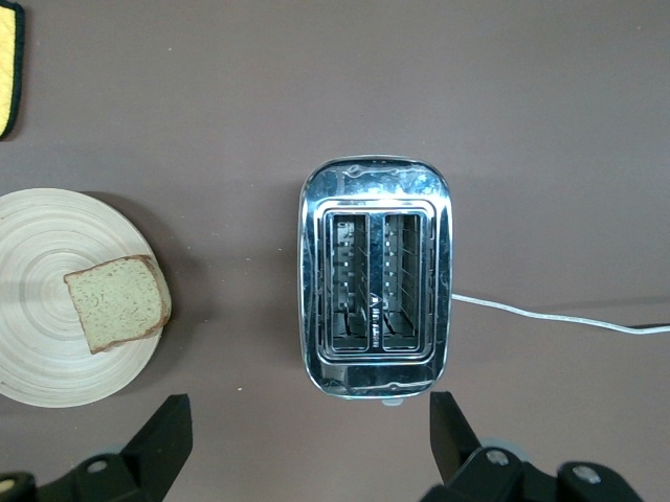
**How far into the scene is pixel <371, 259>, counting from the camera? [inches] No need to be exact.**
around 16 inches

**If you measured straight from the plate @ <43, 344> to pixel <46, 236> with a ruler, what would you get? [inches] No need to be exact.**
around 6 inches

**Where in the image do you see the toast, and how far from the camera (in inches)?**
<117, 302>, 21 inches

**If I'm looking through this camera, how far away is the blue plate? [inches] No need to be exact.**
blue plate not found

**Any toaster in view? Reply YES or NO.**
YES

